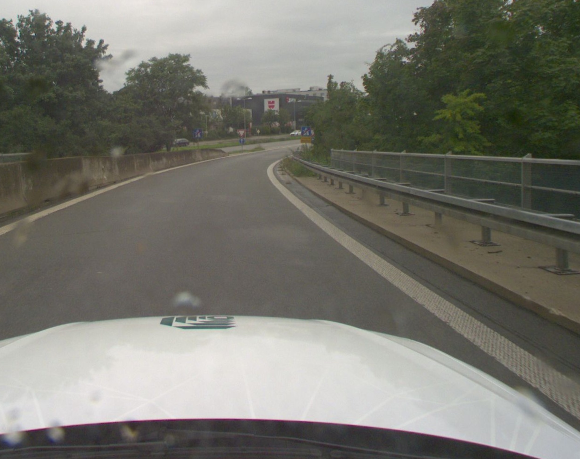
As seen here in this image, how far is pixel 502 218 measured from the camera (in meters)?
6.09

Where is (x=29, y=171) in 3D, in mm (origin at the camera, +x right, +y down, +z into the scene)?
(-5961, -1202, 9354)

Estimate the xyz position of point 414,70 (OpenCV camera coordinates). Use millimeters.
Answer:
(4252, -5517, 16450)

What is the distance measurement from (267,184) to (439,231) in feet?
32.4

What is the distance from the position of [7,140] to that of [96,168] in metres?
3.32

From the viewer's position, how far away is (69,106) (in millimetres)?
15589

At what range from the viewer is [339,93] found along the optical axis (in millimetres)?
33065

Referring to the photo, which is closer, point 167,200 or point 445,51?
point 167,200

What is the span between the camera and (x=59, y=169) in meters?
11.1

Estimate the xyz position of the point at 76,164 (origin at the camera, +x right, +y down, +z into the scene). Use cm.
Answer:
(-638, -182, 1245)

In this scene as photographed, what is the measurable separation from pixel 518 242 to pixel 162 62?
37.2 metres

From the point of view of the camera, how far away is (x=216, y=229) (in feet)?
26.8

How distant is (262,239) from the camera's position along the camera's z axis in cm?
739

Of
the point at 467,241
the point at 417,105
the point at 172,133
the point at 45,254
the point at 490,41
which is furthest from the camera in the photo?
the point at 172,133

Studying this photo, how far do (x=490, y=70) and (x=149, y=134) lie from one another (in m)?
22.8

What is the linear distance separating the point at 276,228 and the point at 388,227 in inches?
73.5

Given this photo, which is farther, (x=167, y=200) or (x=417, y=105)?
(x=417, y=105)

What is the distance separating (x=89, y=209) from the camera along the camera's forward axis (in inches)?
382

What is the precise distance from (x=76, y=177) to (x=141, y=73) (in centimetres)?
2852

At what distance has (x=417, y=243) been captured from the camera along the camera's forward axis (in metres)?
7.17

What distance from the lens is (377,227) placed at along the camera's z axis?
8.69 meters

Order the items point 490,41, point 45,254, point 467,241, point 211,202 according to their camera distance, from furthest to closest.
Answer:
1. point 490,41
2. point 211,202
3. point 467,241
4. point 45,254

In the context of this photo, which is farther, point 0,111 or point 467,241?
point 0,111
